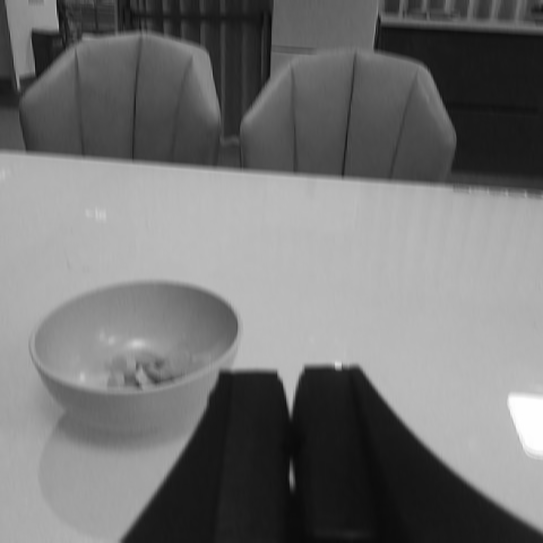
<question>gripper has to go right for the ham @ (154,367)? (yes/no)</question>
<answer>No.</answer>
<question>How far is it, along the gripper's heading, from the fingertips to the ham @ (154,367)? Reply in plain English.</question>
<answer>Approximately 246 millimetres.</answer>
